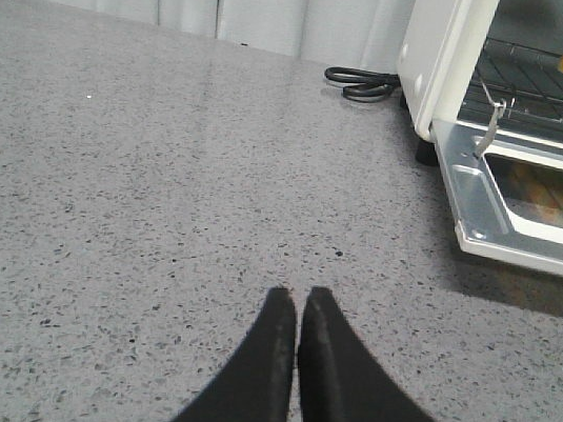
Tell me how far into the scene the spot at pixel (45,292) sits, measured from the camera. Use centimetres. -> 22.2 cm
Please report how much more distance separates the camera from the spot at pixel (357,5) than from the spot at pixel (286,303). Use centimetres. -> 50.2 cm
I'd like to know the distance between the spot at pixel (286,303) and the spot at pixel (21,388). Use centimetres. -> 12.5 cm
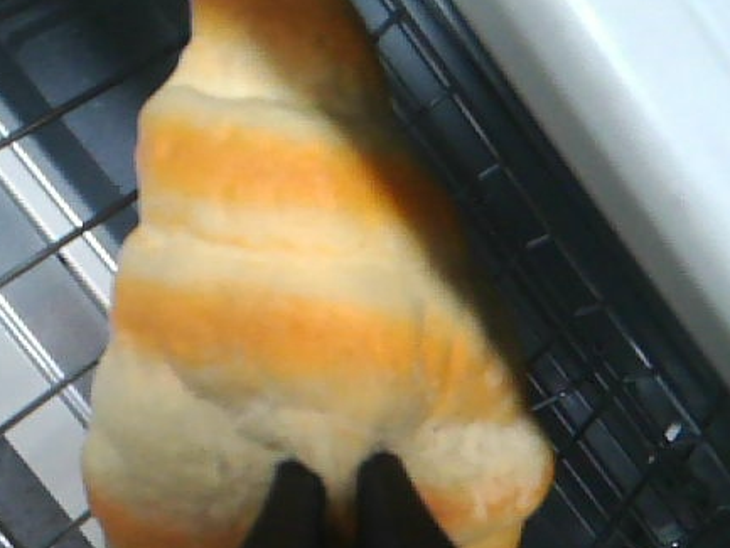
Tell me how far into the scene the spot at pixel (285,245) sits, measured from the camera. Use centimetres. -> 12.7 cm
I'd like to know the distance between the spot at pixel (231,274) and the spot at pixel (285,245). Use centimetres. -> 0.9 cm
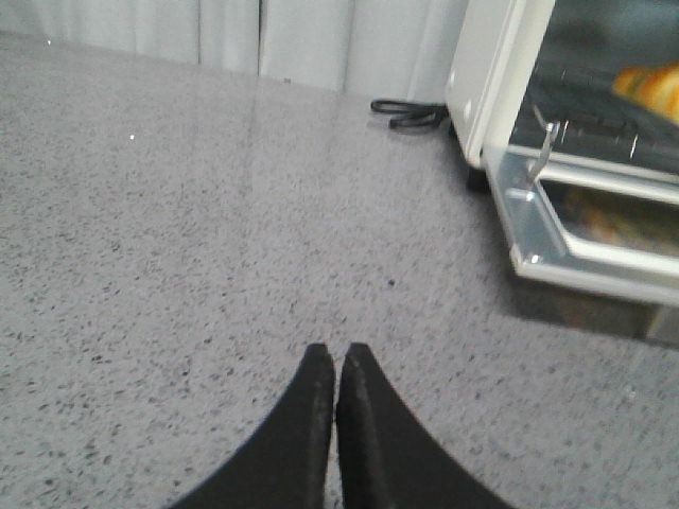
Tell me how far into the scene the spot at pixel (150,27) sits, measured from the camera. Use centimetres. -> 62.0 cm
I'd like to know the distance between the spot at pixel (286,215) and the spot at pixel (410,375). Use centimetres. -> 14.4 cm
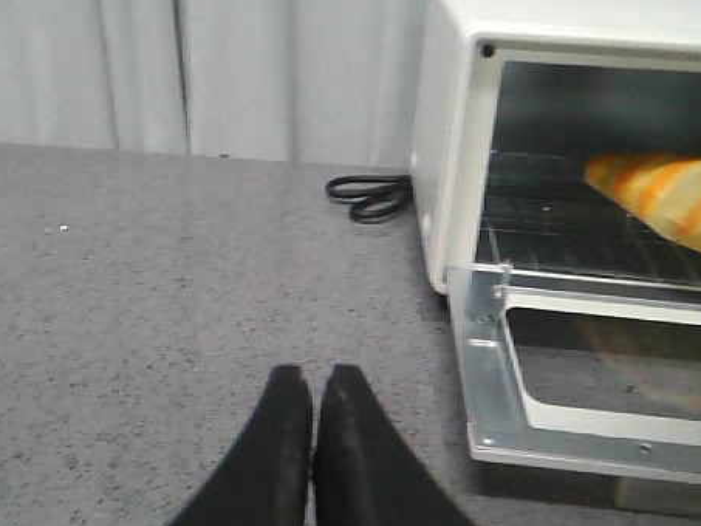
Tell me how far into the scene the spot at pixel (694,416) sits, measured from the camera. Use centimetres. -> 45.3 cm
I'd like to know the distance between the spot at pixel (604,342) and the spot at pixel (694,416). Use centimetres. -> 7.5 cm
